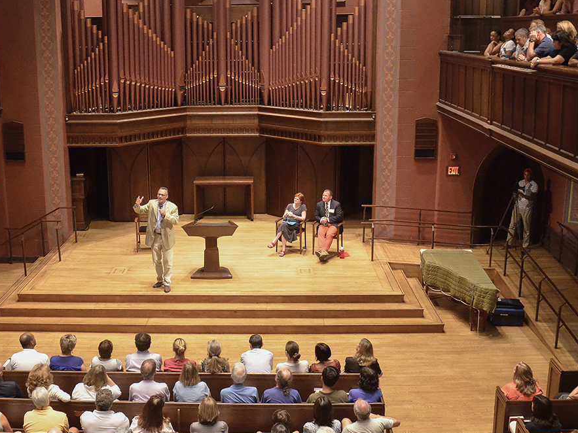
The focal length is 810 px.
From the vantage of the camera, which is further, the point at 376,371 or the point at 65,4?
the point at 65,4

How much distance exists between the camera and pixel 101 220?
17.3 meters

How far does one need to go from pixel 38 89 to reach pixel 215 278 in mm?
5220

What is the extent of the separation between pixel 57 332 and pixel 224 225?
309 cm

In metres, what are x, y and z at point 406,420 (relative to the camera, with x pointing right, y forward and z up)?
(1.37, 9.61, -2.41)

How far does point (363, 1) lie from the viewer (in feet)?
51.0

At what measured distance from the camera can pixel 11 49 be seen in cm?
1478

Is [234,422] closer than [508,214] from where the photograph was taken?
Yes

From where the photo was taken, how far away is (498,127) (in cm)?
1195

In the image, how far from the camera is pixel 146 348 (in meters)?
8.93

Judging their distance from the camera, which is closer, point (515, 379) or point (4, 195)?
point (515, 379)

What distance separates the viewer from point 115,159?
55.7 ft

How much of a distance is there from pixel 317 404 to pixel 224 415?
1.28 meters

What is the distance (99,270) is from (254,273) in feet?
8.84

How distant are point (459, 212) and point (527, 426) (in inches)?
310

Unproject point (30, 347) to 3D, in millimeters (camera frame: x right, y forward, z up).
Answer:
(-2955, 9078, -1501)

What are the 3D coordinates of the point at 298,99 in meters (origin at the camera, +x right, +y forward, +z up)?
(0.18, 16.20, 2.36)

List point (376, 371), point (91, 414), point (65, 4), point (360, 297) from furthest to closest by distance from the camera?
point (65, 4) > point (360, 297) > point (376, 371) > point (91, 414)

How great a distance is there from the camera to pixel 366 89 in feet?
51.7

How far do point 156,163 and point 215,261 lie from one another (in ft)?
14.8

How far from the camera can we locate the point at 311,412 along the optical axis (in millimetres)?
8020

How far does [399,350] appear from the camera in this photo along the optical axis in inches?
459

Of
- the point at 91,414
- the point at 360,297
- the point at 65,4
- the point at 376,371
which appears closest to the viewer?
the point at 91,414
